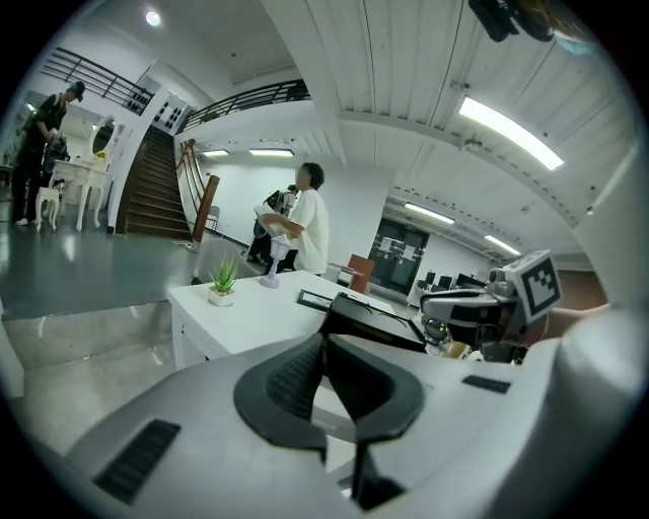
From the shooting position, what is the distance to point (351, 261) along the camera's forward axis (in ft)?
9.487

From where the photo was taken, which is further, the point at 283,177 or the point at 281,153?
the point at 283,177

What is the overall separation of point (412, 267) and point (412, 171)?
2.708 metres

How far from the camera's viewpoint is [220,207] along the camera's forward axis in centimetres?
378.0

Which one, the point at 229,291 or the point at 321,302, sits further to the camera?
the point at 321,302

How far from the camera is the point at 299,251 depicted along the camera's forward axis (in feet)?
3.803

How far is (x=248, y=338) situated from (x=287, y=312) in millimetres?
155

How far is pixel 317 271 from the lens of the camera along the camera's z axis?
1.192 meters

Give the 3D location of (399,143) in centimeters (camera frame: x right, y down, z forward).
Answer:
(119.9, -184.5, 195.0)

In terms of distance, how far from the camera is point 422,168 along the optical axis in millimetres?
2310

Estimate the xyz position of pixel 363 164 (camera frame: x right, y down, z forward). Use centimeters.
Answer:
(85.1, -202.0, 291.5)

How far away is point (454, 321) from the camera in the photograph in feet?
0.491

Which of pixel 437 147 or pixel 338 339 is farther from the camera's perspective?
pixel 437 147

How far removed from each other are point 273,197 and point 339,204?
1.342 m

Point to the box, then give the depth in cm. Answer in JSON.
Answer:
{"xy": [370, 319], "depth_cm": 35.1}

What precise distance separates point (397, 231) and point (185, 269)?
481.3 cm

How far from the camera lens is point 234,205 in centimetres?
365.6

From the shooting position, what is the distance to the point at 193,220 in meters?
2.571
